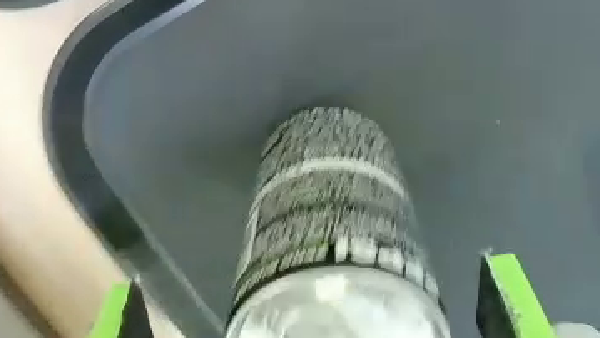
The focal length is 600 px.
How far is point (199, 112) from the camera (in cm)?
23.1
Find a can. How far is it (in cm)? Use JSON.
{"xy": [338, 337], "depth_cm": 12.7}
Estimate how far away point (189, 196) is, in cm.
24.4
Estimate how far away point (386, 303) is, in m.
0.12
